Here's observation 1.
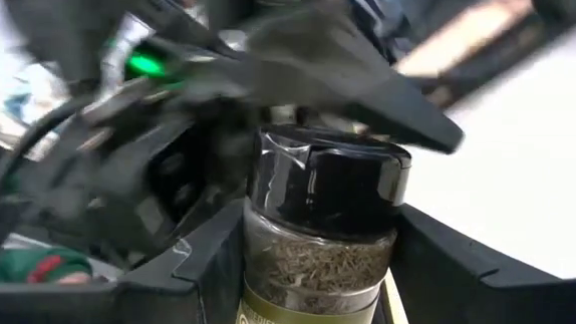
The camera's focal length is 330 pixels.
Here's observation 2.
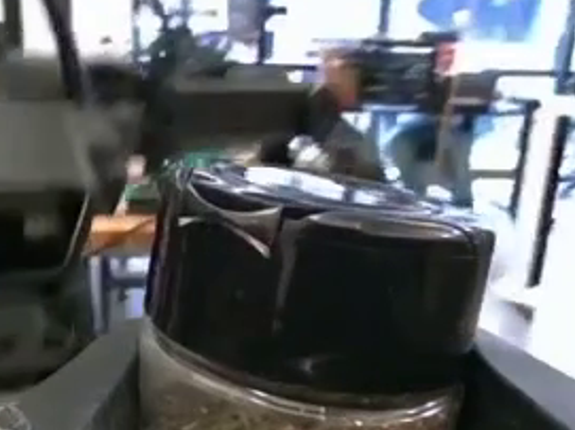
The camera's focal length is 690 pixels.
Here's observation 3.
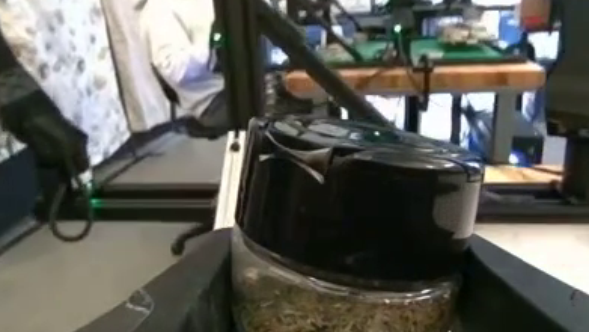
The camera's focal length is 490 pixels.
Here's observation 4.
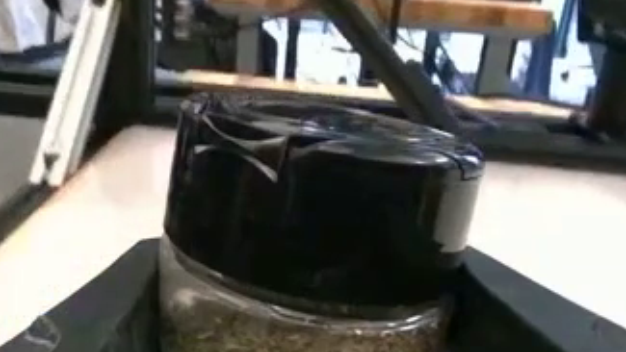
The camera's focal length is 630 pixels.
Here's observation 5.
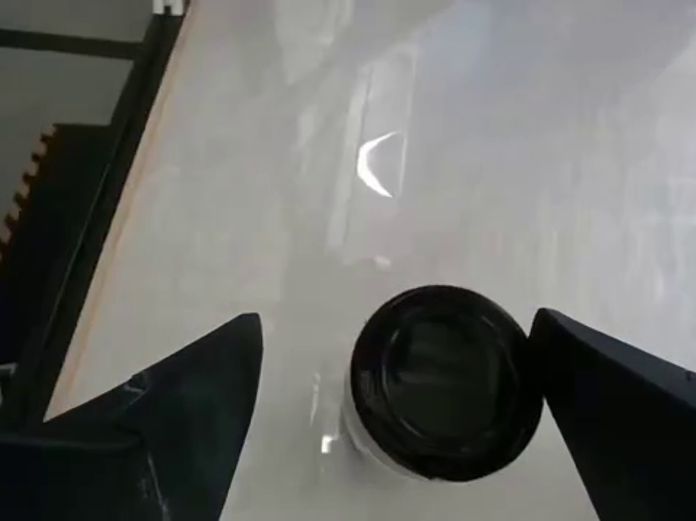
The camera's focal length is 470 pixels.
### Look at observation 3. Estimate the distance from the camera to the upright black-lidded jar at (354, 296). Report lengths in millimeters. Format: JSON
{"value_mm": 80}

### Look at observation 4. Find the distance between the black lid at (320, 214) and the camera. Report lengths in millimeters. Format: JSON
{"value_mm": 78}

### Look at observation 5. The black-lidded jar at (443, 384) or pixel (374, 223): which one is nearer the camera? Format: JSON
{"value": "black-lidded jar at (443, 384)"}

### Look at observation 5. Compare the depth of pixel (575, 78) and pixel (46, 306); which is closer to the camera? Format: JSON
{"value": "pixel (46, 306)"}

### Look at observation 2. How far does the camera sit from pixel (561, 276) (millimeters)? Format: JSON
{"value_mm": 4060}

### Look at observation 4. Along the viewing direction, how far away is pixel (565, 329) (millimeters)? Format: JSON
{"value_mm": 77}

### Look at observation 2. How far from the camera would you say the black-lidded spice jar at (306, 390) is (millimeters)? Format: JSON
{"value_mm": 78}

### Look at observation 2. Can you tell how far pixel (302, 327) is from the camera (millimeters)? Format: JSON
{"value_mm": 78}

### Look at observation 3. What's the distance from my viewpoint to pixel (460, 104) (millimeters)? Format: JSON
{"value_mm": 1512}

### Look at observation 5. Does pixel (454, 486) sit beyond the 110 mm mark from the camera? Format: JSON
{"value": true}

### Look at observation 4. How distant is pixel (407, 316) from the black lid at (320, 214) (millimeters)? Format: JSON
{"value_mm": 19}

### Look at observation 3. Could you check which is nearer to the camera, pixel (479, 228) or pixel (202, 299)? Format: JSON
{"value": "pixel (202, 299)"}

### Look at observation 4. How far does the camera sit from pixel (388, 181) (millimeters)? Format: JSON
{"value_mm": 79}

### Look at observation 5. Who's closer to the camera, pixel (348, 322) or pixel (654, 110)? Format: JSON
{"value": "pixel (348, 322)"}

